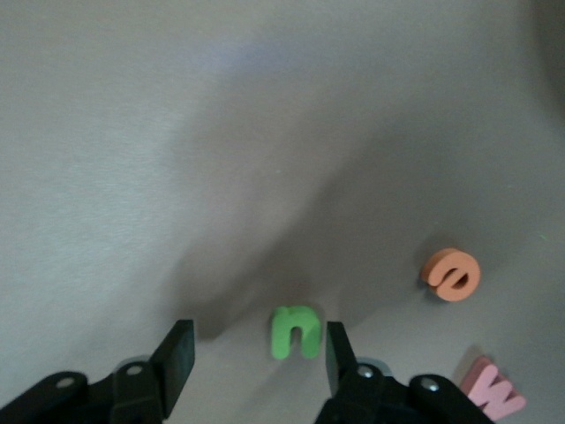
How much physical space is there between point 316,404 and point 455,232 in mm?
114

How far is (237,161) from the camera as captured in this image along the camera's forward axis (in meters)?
0.154

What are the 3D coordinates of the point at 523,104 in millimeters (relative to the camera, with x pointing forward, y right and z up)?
(161, 114, 52)

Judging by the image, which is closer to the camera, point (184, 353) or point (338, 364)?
point (338, 364)

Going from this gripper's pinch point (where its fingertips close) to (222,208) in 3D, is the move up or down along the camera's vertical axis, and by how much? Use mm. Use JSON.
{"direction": "up", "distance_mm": 62}

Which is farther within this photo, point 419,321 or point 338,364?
point 419,321

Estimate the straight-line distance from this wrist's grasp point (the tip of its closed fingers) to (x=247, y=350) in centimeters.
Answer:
1.3

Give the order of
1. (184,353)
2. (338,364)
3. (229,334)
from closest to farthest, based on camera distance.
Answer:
(338,364), (184,353), (229,334)

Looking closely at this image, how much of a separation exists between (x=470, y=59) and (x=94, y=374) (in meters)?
0.232

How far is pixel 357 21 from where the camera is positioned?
14.8 cm

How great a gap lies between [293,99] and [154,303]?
11.4cm

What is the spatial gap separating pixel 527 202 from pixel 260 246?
135 millimetres

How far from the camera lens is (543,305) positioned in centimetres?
18.1

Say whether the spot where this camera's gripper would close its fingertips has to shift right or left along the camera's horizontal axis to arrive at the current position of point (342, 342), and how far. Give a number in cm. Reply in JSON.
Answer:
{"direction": "right", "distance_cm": 3.4}

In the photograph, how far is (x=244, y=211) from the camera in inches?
6.21

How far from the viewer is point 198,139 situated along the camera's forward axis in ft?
0.493

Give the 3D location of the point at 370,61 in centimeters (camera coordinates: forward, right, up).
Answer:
(15.2, 3.8, 6.8)

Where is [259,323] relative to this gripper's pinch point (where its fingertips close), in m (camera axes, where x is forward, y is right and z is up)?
(0.004, -0.002, 0.006)

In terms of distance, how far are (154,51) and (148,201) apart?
6.4 centimetres

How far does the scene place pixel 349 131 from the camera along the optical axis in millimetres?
156

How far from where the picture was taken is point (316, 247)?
0.164 m

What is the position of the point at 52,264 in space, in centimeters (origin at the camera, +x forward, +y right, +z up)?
(15.4, -10.5, -2.3)

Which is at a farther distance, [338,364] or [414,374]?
[414,374]

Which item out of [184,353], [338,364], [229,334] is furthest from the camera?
[229,334]

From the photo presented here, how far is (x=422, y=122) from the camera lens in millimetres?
158

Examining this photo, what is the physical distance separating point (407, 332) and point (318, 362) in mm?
49

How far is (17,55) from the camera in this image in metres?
0.138
